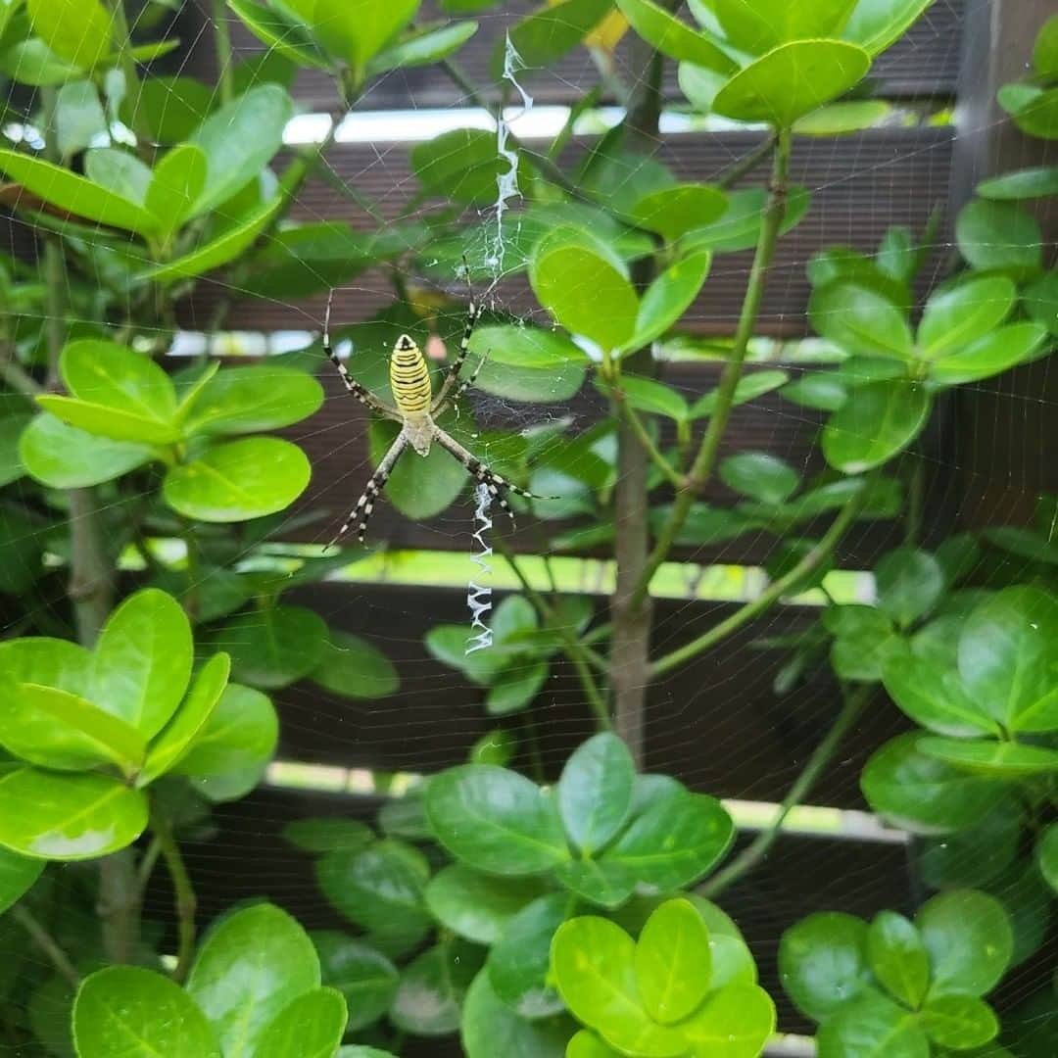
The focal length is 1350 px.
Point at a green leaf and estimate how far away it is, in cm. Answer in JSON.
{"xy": [793, 80], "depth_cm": 28.0}
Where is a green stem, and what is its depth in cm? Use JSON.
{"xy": [731, 367], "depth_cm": 33.0}
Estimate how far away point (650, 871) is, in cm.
31.6
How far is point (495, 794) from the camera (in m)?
0.326
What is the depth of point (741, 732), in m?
0.432
